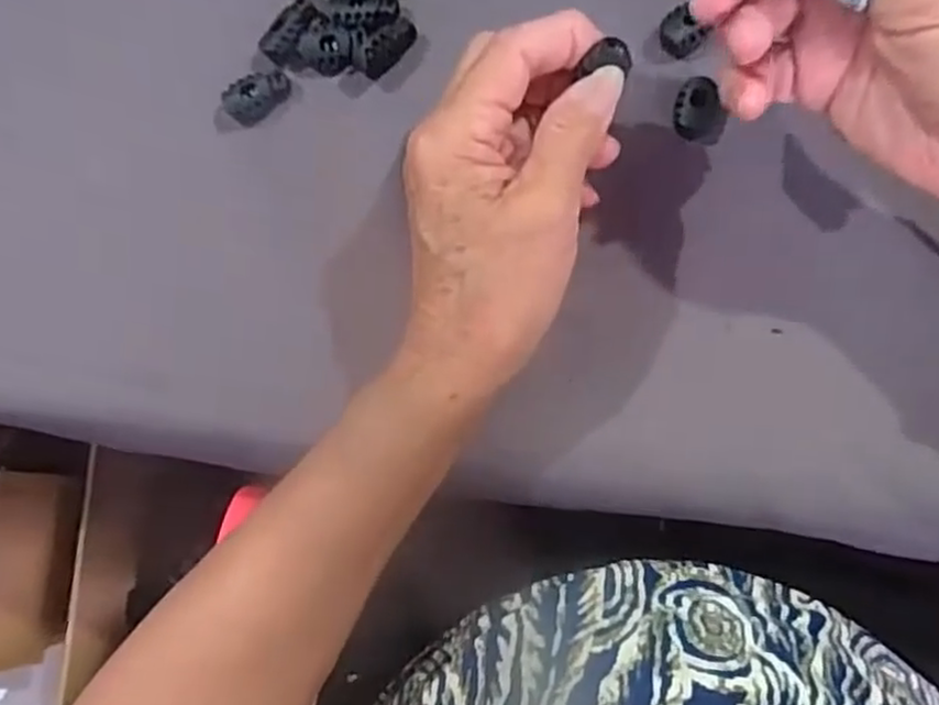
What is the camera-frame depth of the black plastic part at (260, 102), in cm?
32.7
